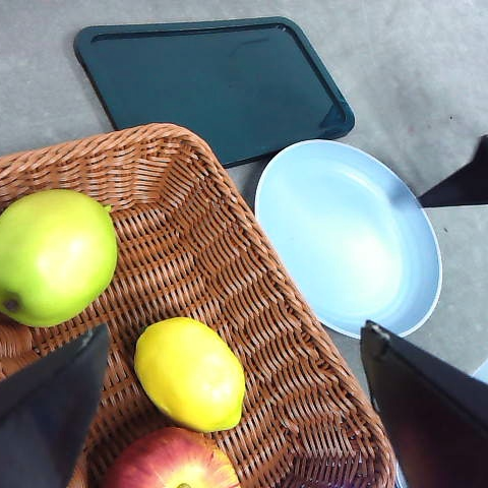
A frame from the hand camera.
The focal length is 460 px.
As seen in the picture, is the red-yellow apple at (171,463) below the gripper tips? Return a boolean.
true

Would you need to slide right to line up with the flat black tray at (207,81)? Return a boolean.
false

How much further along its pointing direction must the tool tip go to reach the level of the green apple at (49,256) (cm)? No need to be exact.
12 cm

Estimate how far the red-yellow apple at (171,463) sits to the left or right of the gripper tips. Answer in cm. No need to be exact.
3 cm to the left

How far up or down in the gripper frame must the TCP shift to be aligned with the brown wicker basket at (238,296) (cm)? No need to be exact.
8 cm down

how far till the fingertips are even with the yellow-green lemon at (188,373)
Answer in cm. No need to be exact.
11 cm

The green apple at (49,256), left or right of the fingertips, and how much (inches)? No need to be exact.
4 in to the left

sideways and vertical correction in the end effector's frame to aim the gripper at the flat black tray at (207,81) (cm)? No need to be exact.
3 cm to the left; 6 cm up

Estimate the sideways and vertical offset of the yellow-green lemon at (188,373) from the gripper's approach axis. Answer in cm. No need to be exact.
3 cm to the left; 9 cm down

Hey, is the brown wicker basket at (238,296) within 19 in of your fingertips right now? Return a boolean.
true

